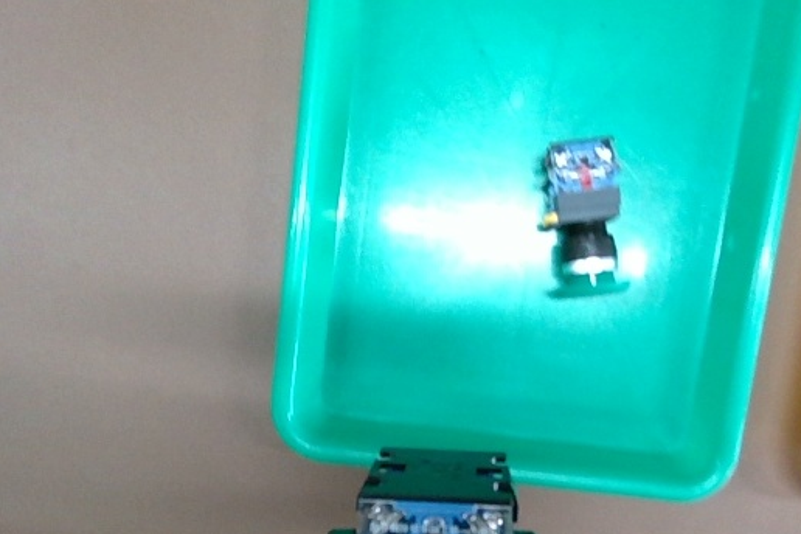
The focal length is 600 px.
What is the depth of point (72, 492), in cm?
34.3
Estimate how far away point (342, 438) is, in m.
0.325
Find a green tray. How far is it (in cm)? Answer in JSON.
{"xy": [430, 331], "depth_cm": 33.6}
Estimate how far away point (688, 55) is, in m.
0.321
